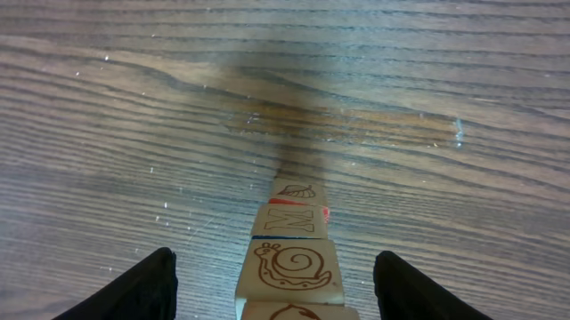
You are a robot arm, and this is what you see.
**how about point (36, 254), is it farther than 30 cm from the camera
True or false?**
False

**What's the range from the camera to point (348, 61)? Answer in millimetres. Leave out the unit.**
149

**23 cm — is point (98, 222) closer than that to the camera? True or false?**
True

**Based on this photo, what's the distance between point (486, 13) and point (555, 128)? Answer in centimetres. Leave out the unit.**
7.1

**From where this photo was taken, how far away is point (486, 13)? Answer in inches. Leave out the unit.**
5.5

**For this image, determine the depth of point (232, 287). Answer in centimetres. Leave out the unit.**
18.6

